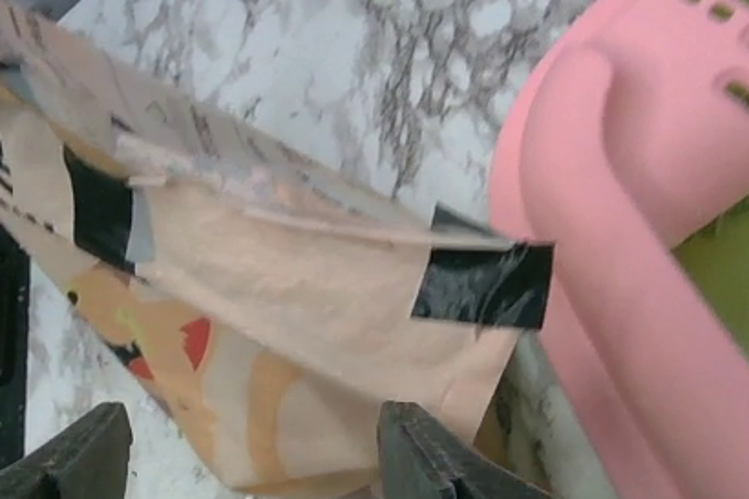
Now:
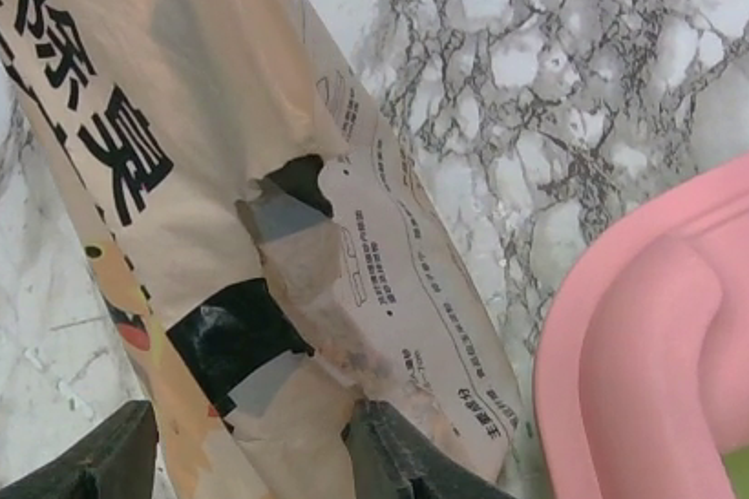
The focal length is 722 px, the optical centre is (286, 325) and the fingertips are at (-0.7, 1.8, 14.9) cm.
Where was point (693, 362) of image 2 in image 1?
[597, 136]
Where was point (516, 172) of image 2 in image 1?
[510, 100]
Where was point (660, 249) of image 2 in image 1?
[561, 60]
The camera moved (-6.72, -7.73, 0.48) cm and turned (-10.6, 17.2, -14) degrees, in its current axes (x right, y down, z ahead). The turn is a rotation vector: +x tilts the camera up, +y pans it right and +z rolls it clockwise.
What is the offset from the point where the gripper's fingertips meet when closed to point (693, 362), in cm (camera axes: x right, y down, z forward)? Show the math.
Same point in image 1: (597, 136)
Lens distortion: small
Corrected for the turn = (597, 136) rotated by (10.6, -17.2, 14) degrees = (425, 64)
Parallax in y = 64 − 362 = -298 px
Pixels from centre = 64 − 325 = -261 px
Depth = (focal length × move down − pixels from centre × move ahead) / parallax = (722 × (-7.73) − (-261) × 0.48) / (-298) = (-5581.06 − (-125.28)) / (-298) = -5455.78 / (-298) = 18.3 cm
Right of the camera = (x − centre x) × depth / focal length = (693 − 286) × 18.3 / 722 = 10.3 cm
Down from the camera = (y − centre y) × depth / focal length = (362 − 325) × 18.3 / 722 = 0.9 cm
From the fingertips = (right, down, depth) − fingertips = (10.3, 0.9, 18.3) − (-0.7, 1.8, 14.9) = (11.0, -0.9, 3.4) cm
Between the fingers? no
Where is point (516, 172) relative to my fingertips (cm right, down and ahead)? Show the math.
Same point in image 1: (510, 100)
Lens distortion: small
Corrected for the turn = (510, 100) rotated by (10.6, -17.2, 14) degrees = (359, -1)
Parallax in y = -1 − 172 = -173 px
Pixels from centre = -1 − 325 = -326 px
Depth = (focal length × move down − pixels from centre × move ahead) / parallax = (722 × (-7.73) − (-326) × 0.48) / (-173) = (-5581.06 − (-156.48)) / (-173) = -5424.58 / (-173) = 31.4 cm
Right of the camera = (x − centre x) × depth / focal length = (516 − 286) × 31.4 / 722 = 10.0 cm
Down from the camera = (y − centre y) × depth / focal length = (172 − 325) × 31.4 / 722 = -6.7 cm
From the fingertips = (right, down, depth) − fingertips = (10.0, -6.7, 31.4) − (-0.7, 1.8, 14.9) = (10.7, -8.5, 16.5) cm
Between the fingers? no
